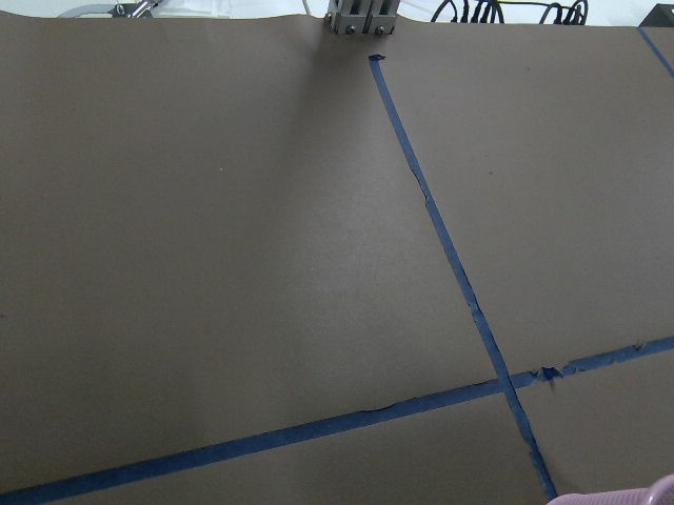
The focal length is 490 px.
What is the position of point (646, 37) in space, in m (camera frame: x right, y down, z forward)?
(0.403, -0.285, 0.636)

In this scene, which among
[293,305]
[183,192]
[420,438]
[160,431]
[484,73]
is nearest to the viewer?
[160,431]

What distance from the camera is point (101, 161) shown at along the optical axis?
0.376 metres

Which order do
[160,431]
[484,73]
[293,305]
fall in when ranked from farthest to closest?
[484,73], [293,305], [160,431]

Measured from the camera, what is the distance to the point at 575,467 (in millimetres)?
334

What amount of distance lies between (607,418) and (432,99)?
0.322 m

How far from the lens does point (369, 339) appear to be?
0.350m

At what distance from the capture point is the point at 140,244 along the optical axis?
35.0cm

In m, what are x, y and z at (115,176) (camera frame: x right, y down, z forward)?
(-0.169, -0.060, 0.373)

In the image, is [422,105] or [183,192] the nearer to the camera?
[183,192]

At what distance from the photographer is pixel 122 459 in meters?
0.282

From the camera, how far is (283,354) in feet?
1.089

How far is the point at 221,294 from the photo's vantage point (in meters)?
0.344

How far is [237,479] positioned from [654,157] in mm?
515

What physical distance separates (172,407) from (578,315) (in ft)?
1.036

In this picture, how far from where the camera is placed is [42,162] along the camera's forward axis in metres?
0.366

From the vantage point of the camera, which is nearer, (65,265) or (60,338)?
(60,338)

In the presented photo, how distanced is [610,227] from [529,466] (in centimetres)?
24.3

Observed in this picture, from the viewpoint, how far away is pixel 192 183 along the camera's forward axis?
1.258 feet

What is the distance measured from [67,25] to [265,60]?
178 mm

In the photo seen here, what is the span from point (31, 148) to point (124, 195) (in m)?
0.081

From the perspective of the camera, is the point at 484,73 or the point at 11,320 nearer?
the point at 11,320

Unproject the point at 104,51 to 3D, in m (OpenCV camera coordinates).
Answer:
(-0.206, -0.181, 0.432)
